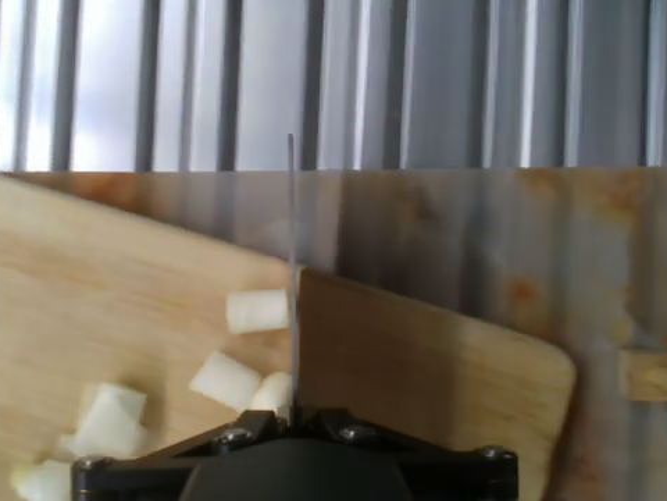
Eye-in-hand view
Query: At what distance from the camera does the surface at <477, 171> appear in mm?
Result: It's roughly 302 mm from the lens.
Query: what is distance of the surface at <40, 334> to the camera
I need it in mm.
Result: Somewhere near 278 mm.
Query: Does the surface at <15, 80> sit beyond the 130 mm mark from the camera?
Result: yep
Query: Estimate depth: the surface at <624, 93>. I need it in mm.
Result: Roughly 306 mm.
